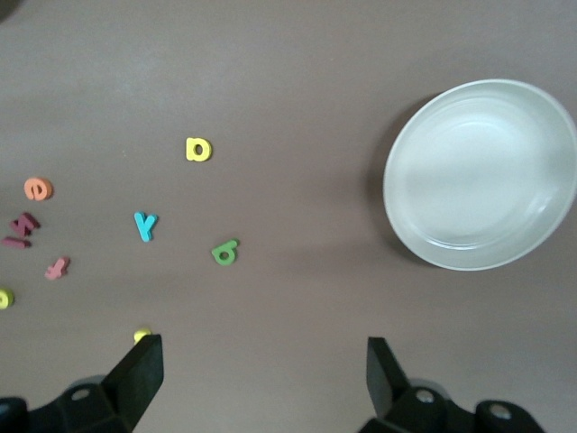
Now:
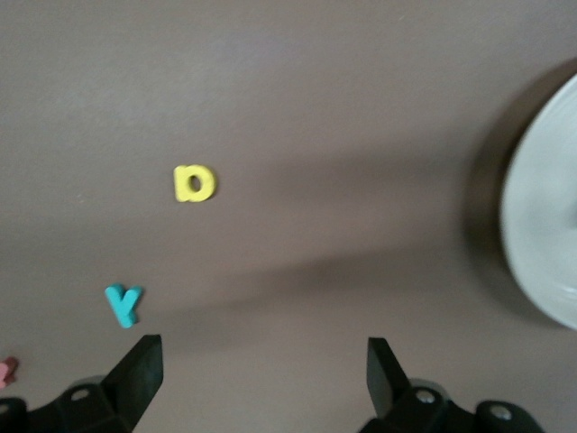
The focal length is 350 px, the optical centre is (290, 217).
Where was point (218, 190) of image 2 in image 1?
[212, 155]
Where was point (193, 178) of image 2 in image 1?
[198, 146]
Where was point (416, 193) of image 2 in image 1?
[337, 168]
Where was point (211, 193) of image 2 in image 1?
[208, 157]
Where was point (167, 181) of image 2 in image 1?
[181, 146]
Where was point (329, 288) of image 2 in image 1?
[279, 226]
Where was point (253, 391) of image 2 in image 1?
[225, 294]
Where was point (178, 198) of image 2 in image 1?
[187, 158]
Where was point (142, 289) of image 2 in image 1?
[158, 216]
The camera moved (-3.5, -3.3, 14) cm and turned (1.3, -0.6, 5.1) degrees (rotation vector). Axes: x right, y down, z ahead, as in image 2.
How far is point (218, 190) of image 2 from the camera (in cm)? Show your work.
Match in image 1: (212, 155)
Lens distortion: small
Corrected for the turn = (212, 155) rotated by (-1.3, 0.6, -5.1) degrees = (211, 170)
Parallax in y = 170 - 190 = -20 px
Pixels from centre = 170 - 217 = -47 px
Depth = (focal length * move down - pixels from centre * move ahead) / parallax = (350 * (-3.3) - (-47) * 14) / (-20) = (-1155 - (-658)) / (-20) = -497 / (-20) = 24.9 cm
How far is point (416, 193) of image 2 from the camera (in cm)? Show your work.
Match in image 1: (337, 168)
Lens distortion: small
Corrected for the turn = (337, 168) rotated by (-1.3, 0.6, -5.1) degrees = (336, 172)
Parallax in x = 336 - 416 = -80 px
Pixels from centre = 336 - 290 = 46 px
Depth = (focal length * move right - pixels from centre * move ahead) / parallax = (350 * (-3.5) - 46 * 14) / (-80) = (-1225 - 644) / (-80) = -1869 / (-80) = 23.4 cm
